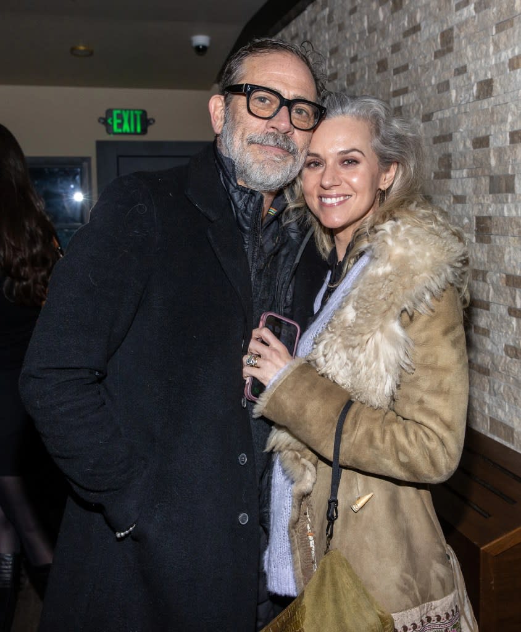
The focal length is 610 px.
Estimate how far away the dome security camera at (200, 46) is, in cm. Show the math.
Edge pixels: (200, 34), (200, 56)
True size ≈ 16.1 cm
Size in pixels = 56 - 34 = 22 px
Depth = focal length · true size / size in pixels = 610 · 16.1 / 22 = 446.4 cm
